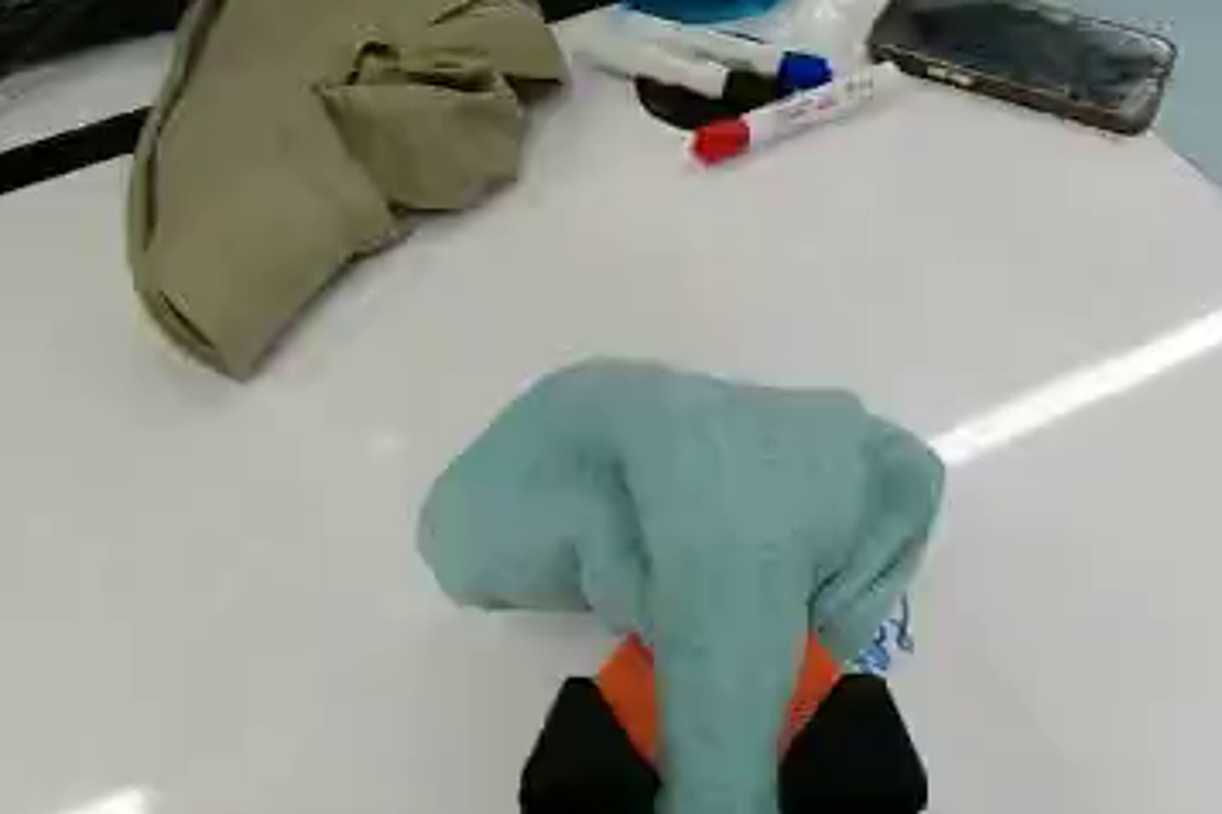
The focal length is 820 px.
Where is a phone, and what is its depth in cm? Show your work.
Position in the image: (1028, 53)
Opposite edges: (884, 11), (1160, 90)
Span in the image = sqrt((1160 - 884)**2 + (90 - 11)**2) = 287 px
Real span ~ 15.8 cm
Depth = focal length * real span / span in the image = 820 * 15.8 / 287 = 45.1 cm
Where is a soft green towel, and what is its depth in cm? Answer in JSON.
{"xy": [723, 518], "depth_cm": 13.7}
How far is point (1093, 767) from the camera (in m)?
0.28
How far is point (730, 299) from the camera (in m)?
0.38
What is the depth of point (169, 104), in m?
0.44
